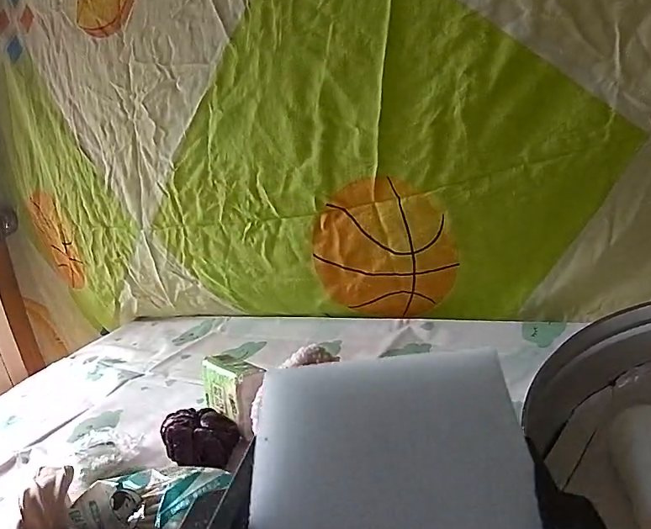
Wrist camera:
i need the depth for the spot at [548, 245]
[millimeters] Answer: 409
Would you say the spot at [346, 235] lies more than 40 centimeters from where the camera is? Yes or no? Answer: yes
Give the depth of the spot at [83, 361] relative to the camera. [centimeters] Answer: 63.0
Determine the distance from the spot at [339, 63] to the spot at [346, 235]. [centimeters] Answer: 16.0
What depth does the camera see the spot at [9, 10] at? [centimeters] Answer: 67.4
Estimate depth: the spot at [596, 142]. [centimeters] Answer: 35.0
